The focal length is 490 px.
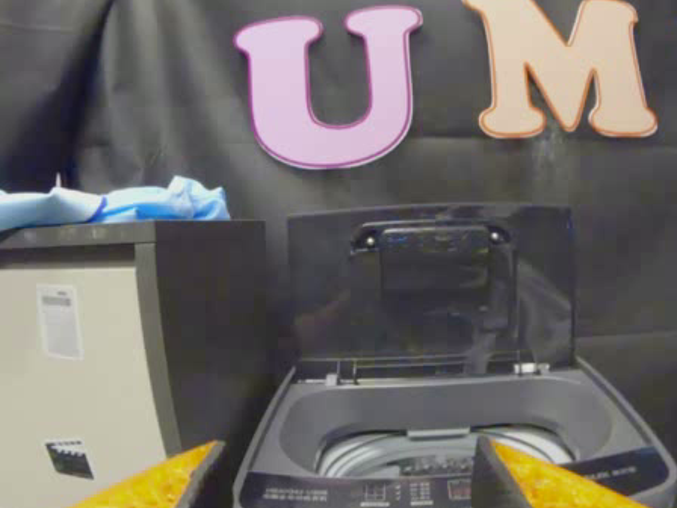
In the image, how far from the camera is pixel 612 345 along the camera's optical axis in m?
0.75

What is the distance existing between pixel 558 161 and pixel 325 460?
0.61 metres

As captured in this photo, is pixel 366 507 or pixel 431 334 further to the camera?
pixel 431 334

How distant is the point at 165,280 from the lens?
0.32 m

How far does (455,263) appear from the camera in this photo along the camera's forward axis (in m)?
0.56

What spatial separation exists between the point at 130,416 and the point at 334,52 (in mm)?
688

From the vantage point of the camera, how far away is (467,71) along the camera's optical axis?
2.360 feet

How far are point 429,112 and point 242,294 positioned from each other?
0.45 metres

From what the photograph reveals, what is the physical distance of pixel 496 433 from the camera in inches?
20.86

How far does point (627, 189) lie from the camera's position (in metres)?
0.72

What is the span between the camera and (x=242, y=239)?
0.52 m

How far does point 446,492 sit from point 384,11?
77.1 cm

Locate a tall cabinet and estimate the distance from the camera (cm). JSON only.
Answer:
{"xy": [47, 390], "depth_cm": 31.9}

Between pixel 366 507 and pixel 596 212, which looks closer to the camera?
pixel 366 507

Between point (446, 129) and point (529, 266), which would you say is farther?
point (446, 129)

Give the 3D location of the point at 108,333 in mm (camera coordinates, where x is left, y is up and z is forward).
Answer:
(158, -61, 309)

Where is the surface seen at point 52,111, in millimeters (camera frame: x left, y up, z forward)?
(511, 290, 741)

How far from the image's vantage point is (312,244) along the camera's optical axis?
0.58m
